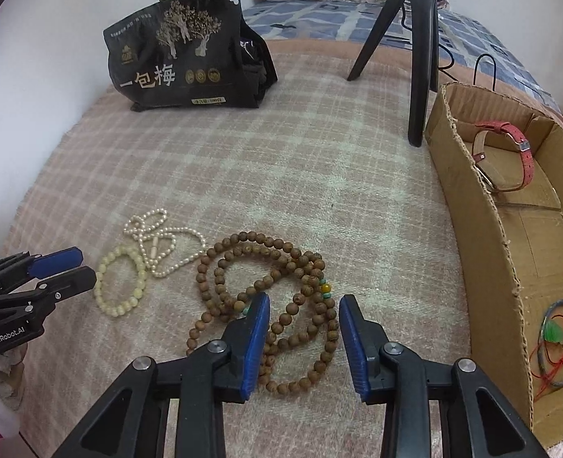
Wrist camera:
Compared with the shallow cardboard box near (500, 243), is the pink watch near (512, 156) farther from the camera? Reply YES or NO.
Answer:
YES
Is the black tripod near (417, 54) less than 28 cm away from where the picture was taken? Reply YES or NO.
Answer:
YES
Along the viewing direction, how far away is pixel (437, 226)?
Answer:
15.6 cm
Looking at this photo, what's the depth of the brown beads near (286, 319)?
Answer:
13.7 cm
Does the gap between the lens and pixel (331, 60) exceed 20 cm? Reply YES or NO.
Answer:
YES
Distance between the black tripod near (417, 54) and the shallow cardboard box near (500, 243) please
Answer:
17.9 cm
